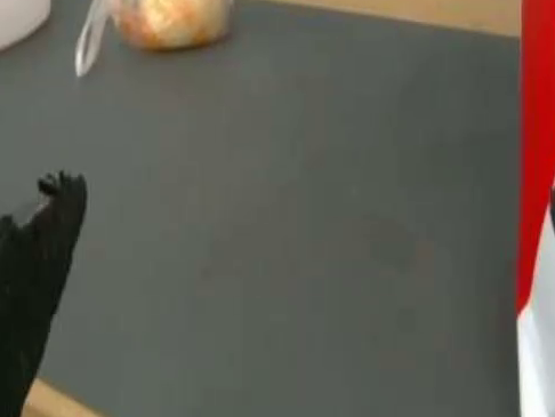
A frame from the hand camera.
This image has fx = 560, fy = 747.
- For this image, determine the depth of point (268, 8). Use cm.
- approx. 54.4 cm
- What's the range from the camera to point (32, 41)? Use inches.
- approx. 19.7 in
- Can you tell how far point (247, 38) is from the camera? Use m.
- approx. 0.489 m
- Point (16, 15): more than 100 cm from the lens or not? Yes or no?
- no
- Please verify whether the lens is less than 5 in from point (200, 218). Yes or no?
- no
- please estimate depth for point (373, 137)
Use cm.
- approx. 35.5 cm
